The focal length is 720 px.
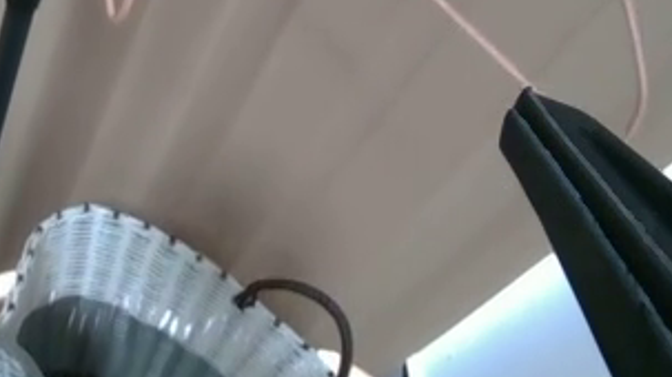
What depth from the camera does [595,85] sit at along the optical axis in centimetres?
88.7

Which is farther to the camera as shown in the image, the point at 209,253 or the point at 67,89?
the point at 209,253

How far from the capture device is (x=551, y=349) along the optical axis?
113.3cm

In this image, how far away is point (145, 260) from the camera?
0.816m

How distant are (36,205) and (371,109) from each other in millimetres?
508

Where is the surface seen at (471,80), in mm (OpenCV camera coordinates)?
(155, -126, 865)

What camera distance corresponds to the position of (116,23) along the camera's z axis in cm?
77.8

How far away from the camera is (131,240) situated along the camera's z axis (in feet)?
2.633

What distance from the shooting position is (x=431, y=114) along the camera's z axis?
0.904m

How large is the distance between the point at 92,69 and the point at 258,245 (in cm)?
39.9

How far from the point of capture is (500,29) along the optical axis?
80.9 centimetres

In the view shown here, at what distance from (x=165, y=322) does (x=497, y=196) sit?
19.15 inches

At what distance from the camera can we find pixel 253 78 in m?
0.838

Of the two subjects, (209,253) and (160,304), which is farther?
(209,253)

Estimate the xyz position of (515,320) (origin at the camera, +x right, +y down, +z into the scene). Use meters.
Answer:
(0.276, 0.205, 1.201)

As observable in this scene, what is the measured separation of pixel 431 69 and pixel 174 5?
11.92 inches

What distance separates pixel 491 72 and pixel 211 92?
1.059 ft

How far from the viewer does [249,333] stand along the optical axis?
32.08 inches

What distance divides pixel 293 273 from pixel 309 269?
0.029 metres

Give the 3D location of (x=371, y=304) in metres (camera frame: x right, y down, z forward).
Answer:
(0.058, 0.194, 1.245)
